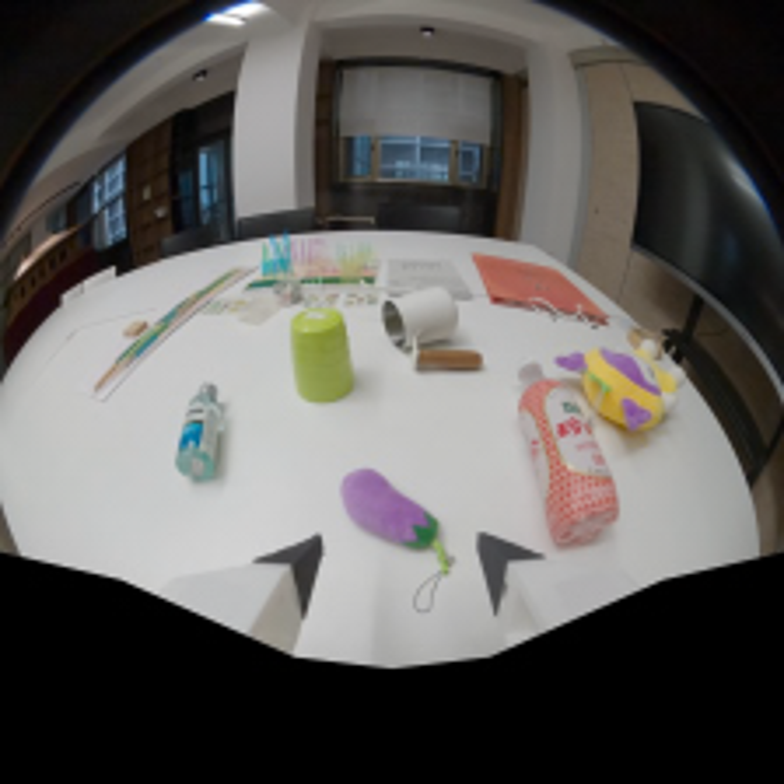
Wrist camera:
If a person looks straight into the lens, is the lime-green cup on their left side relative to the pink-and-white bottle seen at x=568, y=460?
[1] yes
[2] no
[2]

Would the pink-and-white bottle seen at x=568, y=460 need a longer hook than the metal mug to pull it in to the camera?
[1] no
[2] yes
[1]

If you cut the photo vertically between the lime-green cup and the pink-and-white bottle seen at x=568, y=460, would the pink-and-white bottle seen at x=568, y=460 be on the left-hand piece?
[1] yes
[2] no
[2]

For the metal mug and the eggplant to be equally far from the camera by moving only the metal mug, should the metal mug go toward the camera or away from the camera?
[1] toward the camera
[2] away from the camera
[1]

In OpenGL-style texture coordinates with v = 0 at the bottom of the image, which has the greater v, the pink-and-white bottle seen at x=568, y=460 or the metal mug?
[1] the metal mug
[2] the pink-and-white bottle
[1]

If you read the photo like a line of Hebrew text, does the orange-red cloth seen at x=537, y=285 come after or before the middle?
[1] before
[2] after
[1]

